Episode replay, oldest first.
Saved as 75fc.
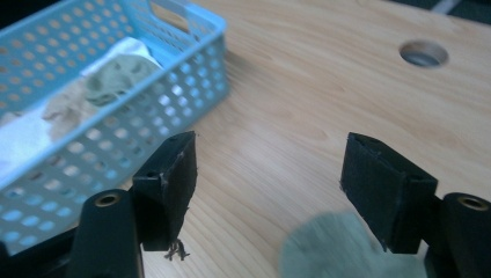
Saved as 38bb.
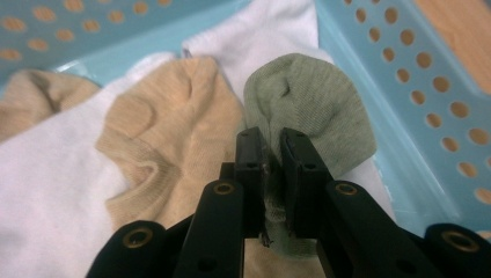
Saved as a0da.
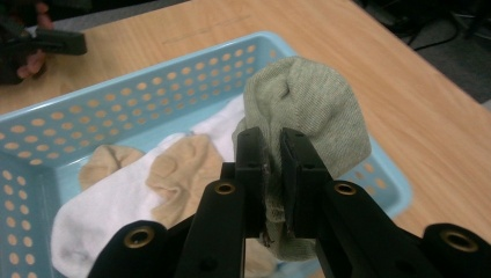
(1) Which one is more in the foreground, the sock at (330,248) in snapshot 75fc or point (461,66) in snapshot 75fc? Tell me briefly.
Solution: Pretty sure it's the sock at (330,248) in snapshot 75fc.
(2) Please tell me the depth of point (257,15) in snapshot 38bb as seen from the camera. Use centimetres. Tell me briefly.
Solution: I'd estimate 15.3cm.
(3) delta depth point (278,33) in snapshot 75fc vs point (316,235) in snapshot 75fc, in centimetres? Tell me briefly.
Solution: Just about 16.2cm.
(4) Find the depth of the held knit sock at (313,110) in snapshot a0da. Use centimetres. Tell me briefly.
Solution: The held knit sock at (313,110) in snapshot a0da sits about 9.9cm away.
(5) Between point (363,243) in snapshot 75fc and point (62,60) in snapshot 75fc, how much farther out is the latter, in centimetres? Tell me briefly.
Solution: It's 14.0cm deeper.
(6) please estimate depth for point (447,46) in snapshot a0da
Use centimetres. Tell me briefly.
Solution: 139.9cm.
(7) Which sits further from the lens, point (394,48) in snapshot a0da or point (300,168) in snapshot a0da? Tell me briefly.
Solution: Point (394,48) in snapshot a0da lies farther out.
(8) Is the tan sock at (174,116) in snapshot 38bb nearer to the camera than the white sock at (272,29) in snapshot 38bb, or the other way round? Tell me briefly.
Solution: The tan sock is nearer.
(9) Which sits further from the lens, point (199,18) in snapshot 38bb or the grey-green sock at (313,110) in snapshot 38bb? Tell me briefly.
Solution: Point (199,18) in snapshot 38bb is further away.
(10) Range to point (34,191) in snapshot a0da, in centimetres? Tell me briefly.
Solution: That's 24.0cm.
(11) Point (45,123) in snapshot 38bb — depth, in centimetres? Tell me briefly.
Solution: Estimated at 12.6cm.
